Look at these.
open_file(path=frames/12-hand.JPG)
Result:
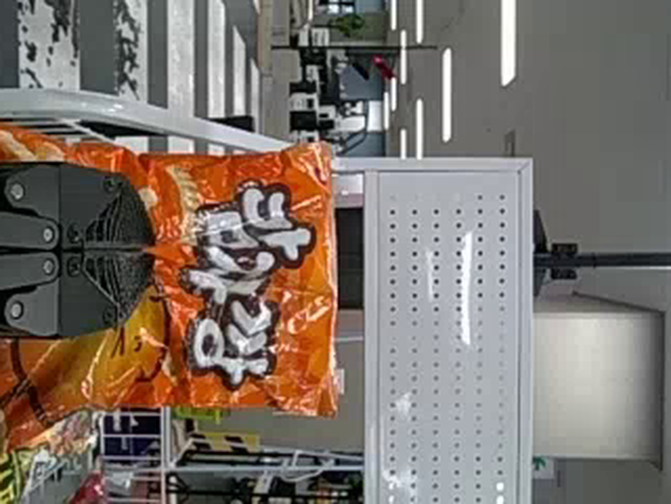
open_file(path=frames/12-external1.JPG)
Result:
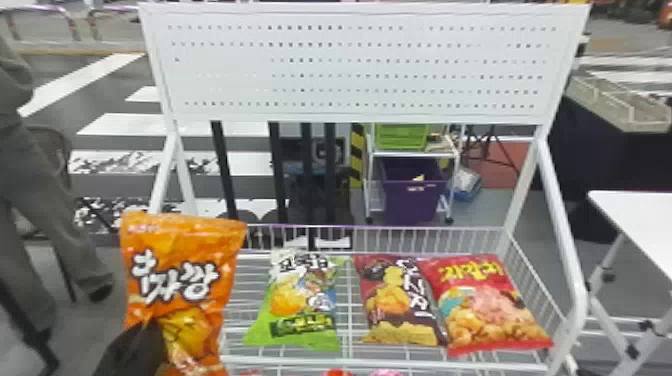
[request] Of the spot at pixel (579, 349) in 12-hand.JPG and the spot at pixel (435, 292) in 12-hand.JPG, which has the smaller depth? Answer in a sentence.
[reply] The spot at pixel (435, 292) in 12-hand.JPG is closer.
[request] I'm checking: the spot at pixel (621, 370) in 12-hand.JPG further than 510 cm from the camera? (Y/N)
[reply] N
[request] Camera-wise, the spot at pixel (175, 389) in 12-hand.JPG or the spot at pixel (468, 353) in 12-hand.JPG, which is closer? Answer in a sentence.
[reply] The spot at pixel (175, 389) in 12-hand.JPG sits closer.
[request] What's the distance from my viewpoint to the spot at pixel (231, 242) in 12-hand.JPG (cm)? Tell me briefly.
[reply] Around 23.0 cm.
